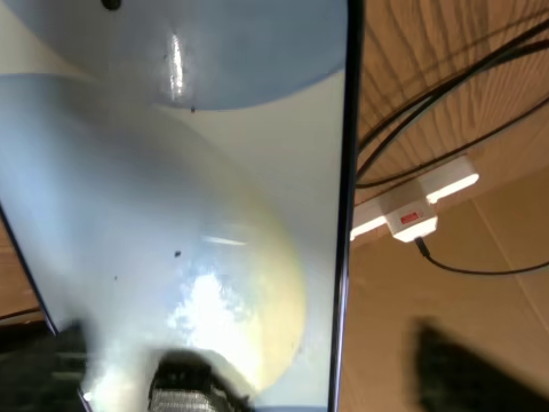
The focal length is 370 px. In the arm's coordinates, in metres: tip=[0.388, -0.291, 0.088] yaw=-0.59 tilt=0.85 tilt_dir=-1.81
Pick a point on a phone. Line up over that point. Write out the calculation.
Phone: pixel (157, 113)
Going straight down, the gripper lands at: (252, 338)
Offset right in the picture ≈ -0.002 m
Offset up in the picture ≈ 0.047 m
Picture right, in the arm's axes = (cos(yaw), sin(yaw)) = (cos(-0.59), sin(-0.59)) = (0.831, -0.556)
Picture up, in the arm's axes = (-sin(yaw), cos(yaw)) = (0.556, 0.831)
Move = offset right × picture right + offset up × picture up = -0.002 × (0.831, -0.556) + 0.047 × (0.556, 0.831) = (0.024, 0.040) m
Goal = tip + move = (0.388, -0.291) + (0.024, 0.040) = (0.412, -0.251) m
Distance to move = √(0.024² + 0.040²) = 0.047 m
Lined up before moving (within 0.02 m)? 0.047 ≥ 0.02, so no
